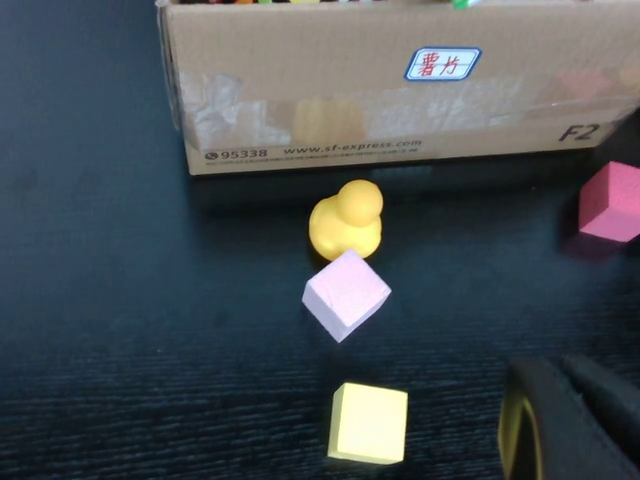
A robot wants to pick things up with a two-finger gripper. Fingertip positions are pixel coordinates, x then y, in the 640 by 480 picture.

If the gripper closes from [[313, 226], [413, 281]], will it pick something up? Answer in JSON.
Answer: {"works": false, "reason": "slips"}

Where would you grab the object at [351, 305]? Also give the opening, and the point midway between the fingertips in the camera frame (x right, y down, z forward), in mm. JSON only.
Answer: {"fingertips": [[329, 240], [345, 371]], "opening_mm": 87, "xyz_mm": [14, 34, 381]}

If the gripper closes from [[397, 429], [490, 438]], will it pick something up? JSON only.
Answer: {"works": false, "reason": "finger_hits_object"}

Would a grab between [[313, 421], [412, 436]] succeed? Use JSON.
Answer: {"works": true}

